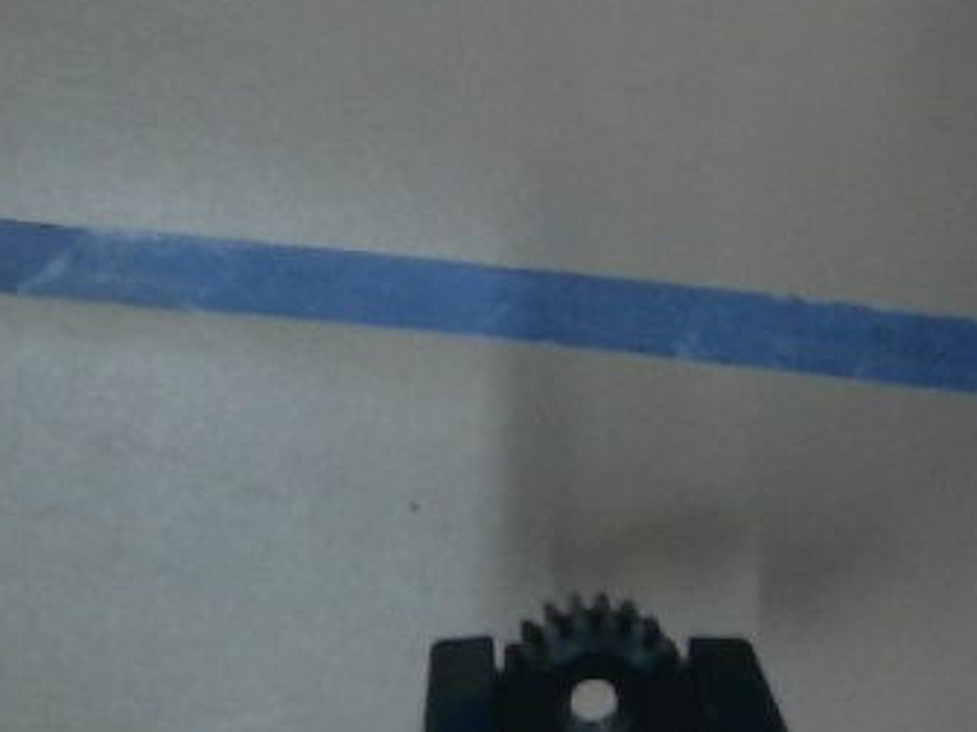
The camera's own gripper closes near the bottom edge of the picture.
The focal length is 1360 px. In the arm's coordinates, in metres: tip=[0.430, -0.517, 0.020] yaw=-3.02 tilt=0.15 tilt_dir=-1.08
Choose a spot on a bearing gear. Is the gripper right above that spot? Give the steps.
Bearing gear: pixel (590, 686)
Where the gripper would land: (590, 724)
Offset right in the picture ≈ 0.001 m
Offset up in the picture ≈ 0.005 m
Picture right, in the arm's axes = (cos(yaw), sin(yaw)) = (cos(-3.02), sin(-3.02)) = (-0.993, -0.121)
Picture up, in the arm's axes = (-sin(yaw), cos(yaw)) = (0.121, -0.993)
Move = offset right * picture right + offset up * picture up = 0.001 * (-0.993, -0.121) + 0.005 * (0.121, -0.993) = (0.000, -0.005) m
New position = tip + move = (0.430, -0.517) + (0.000, -0.005) = (0.430, -0.522) m
Length of the move = sqrt(0.000^2 + (-0.005)^2) = 0.005 m
Lined up (within 0.02 m)? 0.005 < 0.02, so yes
